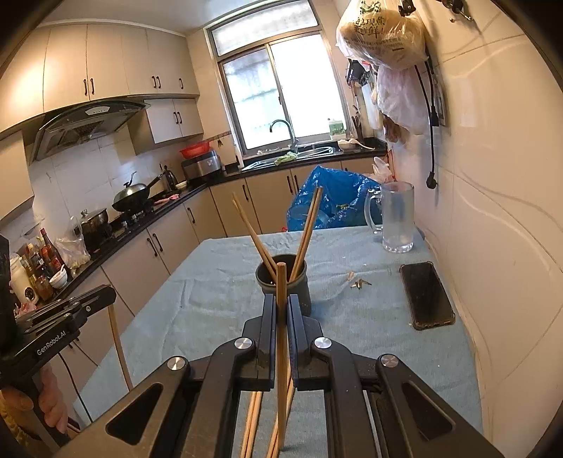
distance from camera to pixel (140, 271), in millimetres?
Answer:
1064 millimetres
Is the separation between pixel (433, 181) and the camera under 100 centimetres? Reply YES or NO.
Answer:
YES
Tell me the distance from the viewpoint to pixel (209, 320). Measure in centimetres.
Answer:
40.6 centimetres
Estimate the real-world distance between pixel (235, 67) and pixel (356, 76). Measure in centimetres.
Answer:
130.5 centimetres
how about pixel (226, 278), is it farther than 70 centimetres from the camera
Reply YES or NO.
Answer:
NO
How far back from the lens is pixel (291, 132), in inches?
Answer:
73.3 inches
